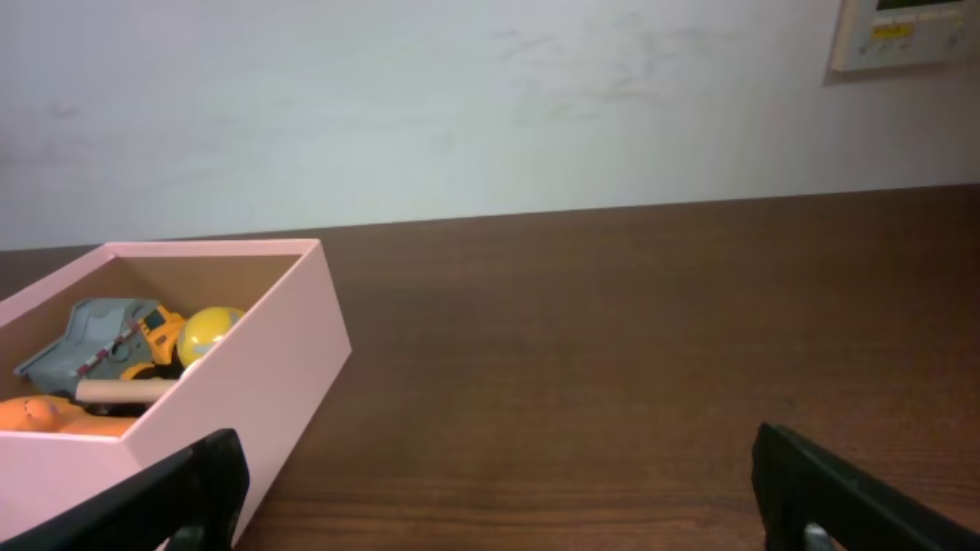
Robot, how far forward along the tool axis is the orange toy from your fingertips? 6.0 inches
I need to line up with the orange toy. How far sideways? Left by 10.2 inches
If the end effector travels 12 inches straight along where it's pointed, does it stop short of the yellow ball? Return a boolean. False
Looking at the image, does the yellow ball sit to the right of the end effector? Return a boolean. False
